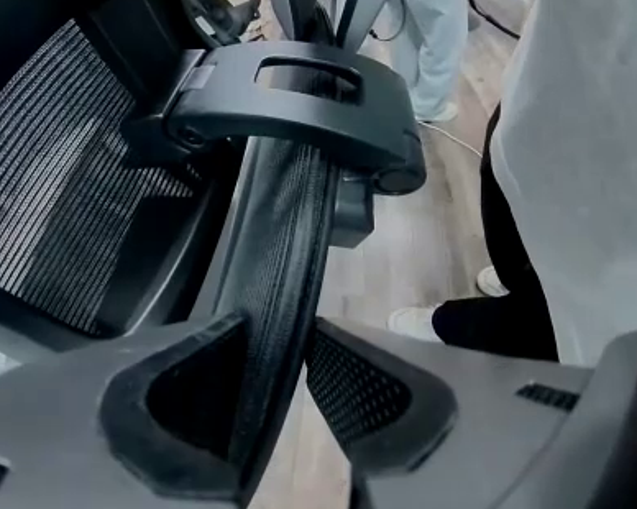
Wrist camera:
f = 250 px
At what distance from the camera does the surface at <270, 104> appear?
About 11.1 centimetres
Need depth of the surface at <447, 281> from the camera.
About 85.9 centimetres
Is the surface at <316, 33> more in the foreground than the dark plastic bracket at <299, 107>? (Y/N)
N
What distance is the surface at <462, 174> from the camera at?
About 94.7 centimetres
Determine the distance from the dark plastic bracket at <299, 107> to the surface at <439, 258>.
About 89.8 centimetres
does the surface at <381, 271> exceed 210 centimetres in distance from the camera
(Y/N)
N
